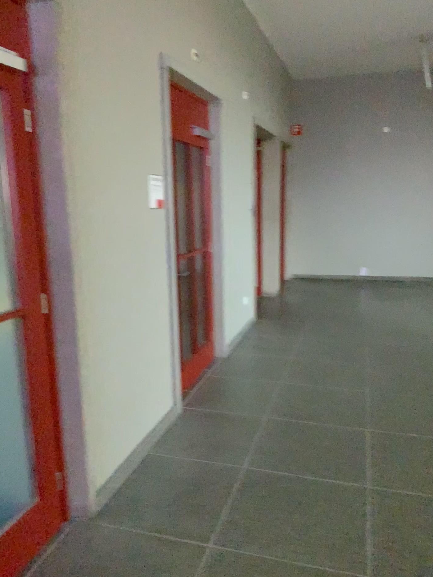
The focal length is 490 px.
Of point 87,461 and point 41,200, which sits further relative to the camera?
point 87,461

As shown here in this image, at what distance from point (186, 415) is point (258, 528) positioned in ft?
4.24

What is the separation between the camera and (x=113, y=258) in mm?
2628

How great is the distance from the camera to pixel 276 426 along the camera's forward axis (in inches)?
133

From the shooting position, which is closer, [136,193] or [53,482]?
[53,482]

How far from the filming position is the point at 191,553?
2.19 m

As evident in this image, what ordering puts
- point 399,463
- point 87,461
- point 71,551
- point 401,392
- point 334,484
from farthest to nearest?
point 401,392 > point 399,463 > point 334,484 > point 87,461 > point 71,551

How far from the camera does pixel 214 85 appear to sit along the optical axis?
13.7 ft

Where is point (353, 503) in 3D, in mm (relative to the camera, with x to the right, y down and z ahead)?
(699, 1097, 2525)

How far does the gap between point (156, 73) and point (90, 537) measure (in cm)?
262

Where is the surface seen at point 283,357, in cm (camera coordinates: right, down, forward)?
(66, 67, 478)

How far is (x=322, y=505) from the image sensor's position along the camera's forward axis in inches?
98.8

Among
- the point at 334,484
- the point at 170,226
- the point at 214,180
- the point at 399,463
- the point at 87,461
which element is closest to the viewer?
the point at 87,461

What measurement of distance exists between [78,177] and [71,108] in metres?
0.30

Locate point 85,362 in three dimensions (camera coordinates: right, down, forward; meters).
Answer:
(-0.64, 0.36, 2.39)

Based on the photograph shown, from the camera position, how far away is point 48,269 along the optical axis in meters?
2.17

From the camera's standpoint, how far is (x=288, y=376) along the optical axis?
4.31 meters

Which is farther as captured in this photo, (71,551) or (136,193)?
(136,193)

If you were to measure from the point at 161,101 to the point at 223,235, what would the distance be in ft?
5.78

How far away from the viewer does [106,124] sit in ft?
8.15

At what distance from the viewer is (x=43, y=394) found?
219 centimetres

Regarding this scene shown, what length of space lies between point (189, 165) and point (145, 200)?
3.54 ft

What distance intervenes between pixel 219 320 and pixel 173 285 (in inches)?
54.9
